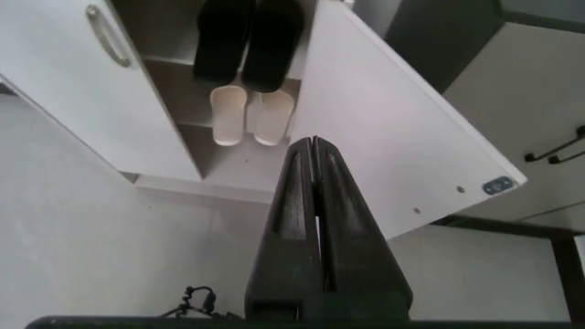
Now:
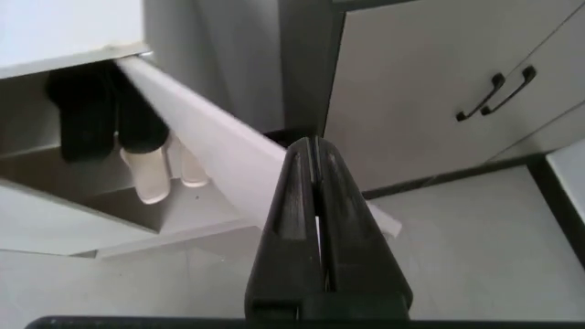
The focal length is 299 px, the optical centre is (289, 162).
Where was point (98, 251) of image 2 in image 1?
[139, 177]
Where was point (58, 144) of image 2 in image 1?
[191, 62]
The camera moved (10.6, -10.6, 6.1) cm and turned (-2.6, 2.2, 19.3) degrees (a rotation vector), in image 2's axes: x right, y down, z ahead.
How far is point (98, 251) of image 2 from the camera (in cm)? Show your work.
In image 1: (139, 177)
Lens distortion: small
With the camera's turn undone = (139, 177) rotated by (2.6, -2.2, -19.3) degrees = (137, 215)
Parallax in x = 137 - 98 = 39 px
Pixels from centre = 137 - 289 = -152 px
Depth = (focal length · move right - pixels from centre · move ahead) / parallax = (299 · 10.6 - (-152) · 6.1) / 39 = (3169.4 - (-927.2)) / 39 = 4096.6 / 39 = 105.0 cm
